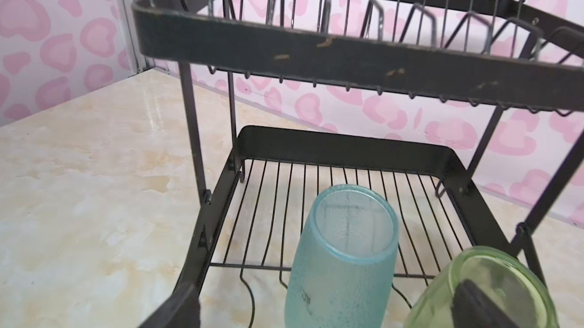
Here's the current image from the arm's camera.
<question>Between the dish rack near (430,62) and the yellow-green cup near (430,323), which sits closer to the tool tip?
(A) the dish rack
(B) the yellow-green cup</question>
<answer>A</answer>
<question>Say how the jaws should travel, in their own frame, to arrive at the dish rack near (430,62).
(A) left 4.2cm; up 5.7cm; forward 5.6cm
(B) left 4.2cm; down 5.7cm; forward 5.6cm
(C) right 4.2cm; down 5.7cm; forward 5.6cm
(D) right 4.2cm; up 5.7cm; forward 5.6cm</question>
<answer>D</answer>
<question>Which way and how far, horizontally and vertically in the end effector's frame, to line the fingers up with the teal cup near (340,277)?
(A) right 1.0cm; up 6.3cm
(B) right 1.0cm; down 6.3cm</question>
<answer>B</answer>
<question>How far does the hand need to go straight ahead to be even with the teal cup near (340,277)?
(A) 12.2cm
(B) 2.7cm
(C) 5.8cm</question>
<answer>C</answer>
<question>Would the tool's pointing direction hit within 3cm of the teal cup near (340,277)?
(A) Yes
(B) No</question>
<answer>B</answer>
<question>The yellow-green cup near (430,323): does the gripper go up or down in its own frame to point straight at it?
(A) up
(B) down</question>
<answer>B</answer>
